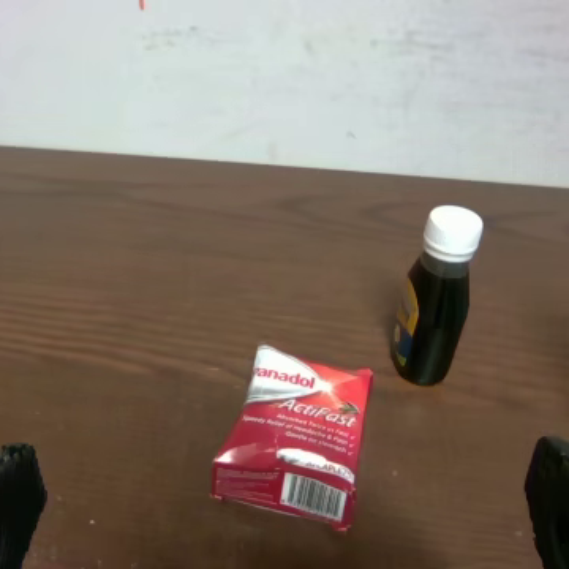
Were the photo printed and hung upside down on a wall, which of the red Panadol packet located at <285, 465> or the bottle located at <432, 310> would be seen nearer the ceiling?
the red Panadol packet
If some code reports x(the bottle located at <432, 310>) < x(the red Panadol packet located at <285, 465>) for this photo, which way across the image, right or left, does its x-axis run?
left
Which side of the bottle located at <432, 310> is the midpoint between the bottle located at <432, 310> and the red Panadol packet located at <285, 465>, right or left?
left
